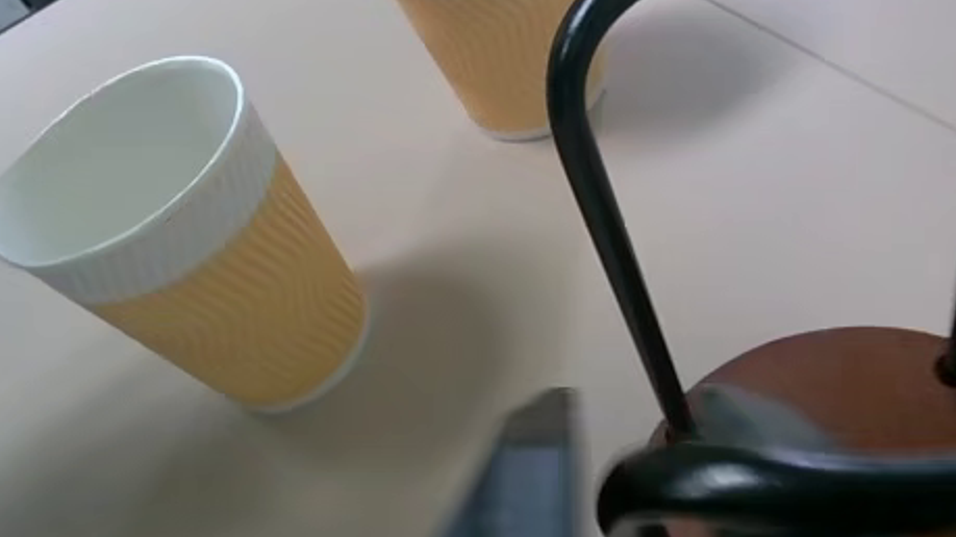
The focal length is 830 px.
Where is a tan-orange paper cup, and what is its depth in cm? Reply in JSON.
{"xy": [236, 294], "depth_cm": 22.2}
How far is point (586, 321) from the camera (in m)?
0.247
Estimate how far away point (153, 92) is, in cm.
24.4
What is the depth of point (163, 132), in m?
0.250
